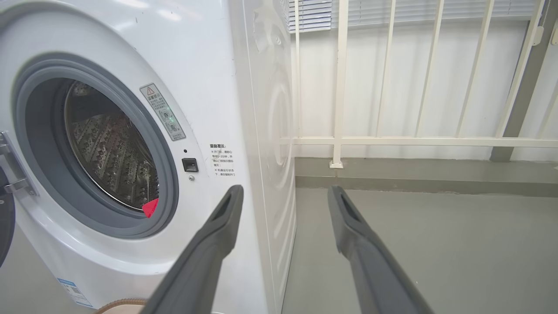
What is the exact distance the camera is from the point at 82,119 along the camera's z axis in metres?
0.52

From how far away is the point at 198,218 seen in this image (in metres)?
0.37

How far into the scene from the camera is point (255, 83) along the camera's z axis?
30.4 cm

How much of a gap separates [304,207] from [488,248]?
0.71 meters

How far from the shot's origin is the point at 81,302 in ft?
1.92

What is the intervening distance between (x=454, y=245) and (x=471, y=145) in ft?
2.03

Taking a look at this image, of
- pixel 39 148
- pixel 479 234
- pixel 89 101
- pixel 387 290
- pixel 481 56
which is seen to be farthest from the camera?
pixel 481 56

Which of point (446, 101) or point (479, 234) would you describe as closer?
point (479, 234)

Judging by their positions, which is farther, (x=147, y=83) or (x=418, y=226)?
(x=418, y=226)

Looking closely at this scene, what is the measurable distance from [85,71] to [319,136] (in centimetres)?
117.7

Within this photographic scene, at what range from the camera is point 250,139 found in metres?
0.30

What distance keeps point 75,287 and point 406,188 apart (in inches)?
53.25

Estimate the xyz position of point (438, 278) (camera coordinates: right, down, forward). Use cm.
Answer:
(49.5, 32.4, 64.2)

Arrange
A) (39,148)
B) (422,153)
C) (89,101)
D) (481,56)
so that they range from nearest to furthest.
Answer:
(39,148) < (89,101) < (481,56) < (422,153)

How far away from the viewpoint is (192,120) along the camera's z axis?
27.5 centimetres

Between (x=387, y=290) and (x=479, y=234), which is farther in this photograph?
(x=479, y=234)

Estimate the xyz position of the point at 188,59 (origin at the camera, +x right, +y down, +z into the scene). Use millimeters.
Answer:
(-104, -132, 244)

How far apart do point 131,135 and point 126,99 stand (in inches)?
20.65

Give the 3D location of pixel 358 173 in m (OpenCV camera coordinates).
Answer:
(0.443, -0.005, 1.189)

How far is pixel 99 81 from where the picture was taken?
295mm

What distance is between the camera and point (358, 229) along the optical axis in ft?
0.26

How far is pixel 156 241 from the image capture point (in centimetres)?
42.2

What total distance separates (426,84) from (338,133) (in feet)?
1.54
